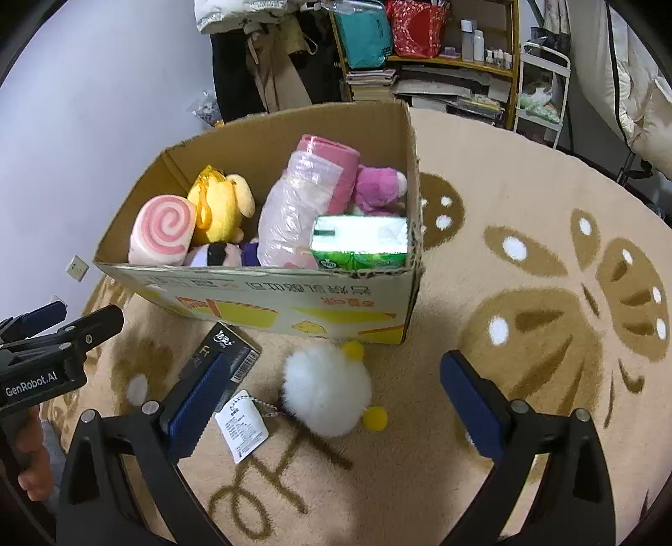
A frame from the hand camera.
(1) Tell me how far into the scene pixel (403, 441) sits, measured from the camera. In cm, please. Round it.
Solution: 15cm
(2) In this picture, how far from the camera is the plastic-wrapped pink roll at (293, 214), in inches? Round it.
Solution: 6in
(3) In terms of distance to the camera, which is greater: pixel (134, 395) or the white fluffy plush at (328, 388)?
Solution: pixel (134, 395)
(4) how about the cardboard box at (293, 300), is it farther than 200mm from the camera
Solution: no
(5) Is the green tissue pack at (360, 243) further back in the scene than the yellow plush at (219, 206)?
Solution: no
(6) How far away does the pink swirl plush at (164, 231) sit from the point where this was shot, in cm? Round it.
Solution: 17cm
